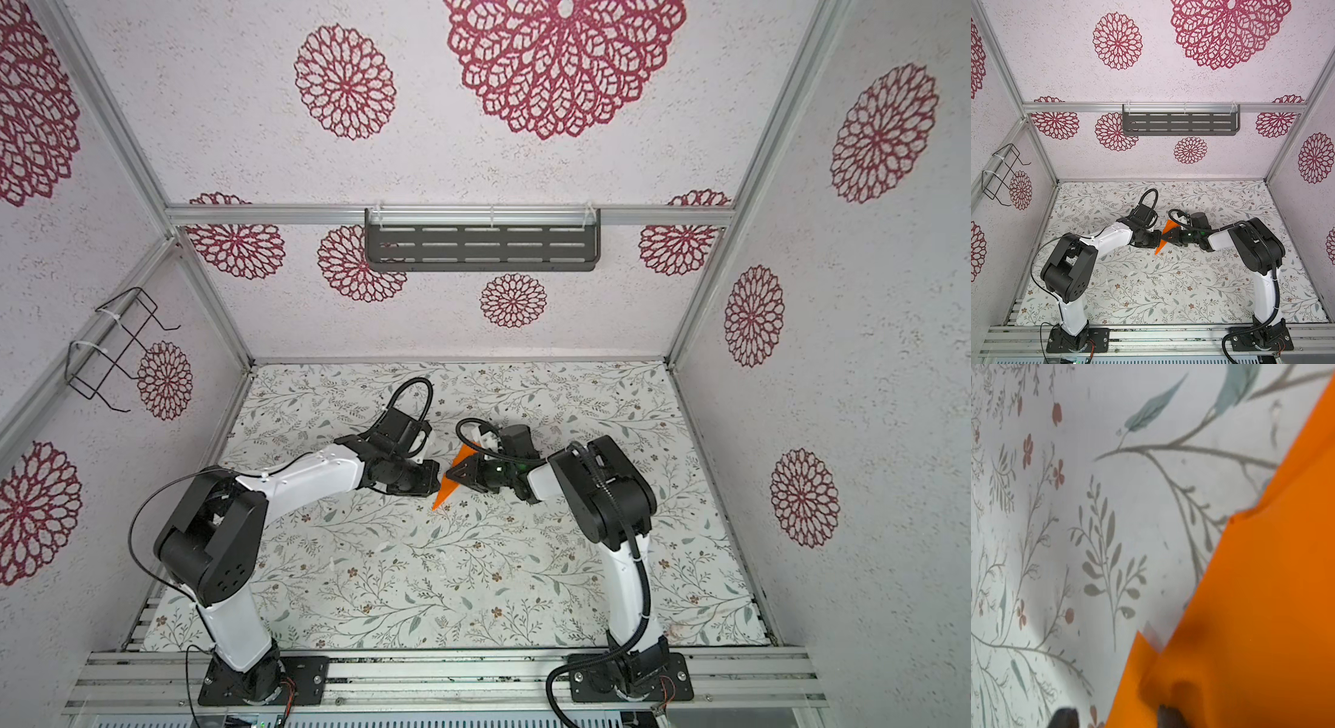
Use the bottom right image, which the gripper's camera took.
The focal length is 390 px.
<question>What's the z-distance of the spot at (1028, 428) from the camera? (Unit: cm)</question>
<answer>roughly 20 centimeters</answer>
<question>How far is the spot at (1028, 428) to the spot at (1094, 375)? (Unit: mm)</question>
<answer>roughly 73 millimeters</answer>
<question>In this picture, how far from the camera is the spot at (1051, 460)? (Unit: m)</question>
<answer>roughly 0.17 meters</answer>
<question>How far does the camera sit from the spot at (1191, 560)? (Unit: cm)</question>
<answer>roughly 10 centimeters</answer>
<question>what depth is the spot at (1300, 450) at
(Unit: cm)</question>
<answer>roughly 7 centimeters</answer>
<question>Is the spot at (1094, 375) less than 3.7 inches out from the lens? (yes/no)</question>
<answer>no</answer>
